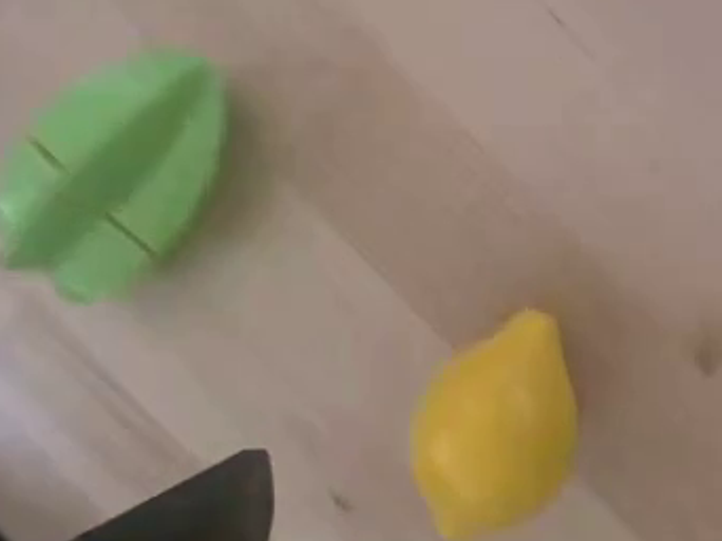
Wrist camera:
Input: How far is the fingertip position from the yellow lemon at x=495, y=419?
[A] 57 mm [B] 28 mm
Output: [A] 57 mm
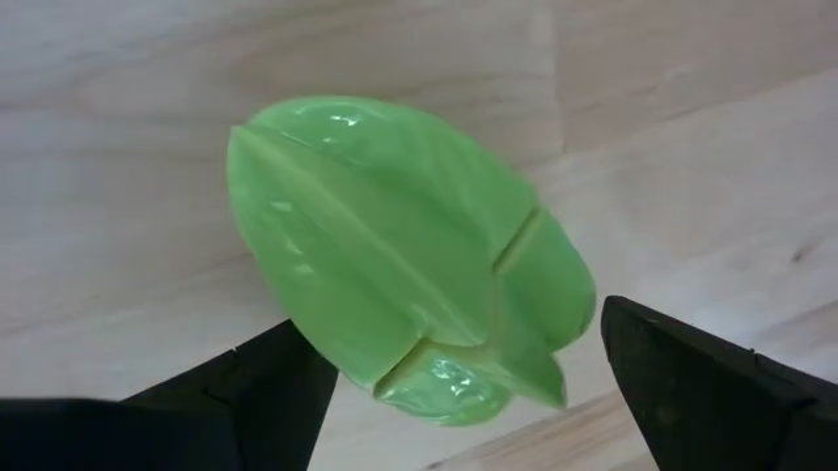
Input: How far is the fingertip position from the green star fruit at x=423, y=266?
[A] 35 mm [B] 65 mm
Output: [A] 35 mm
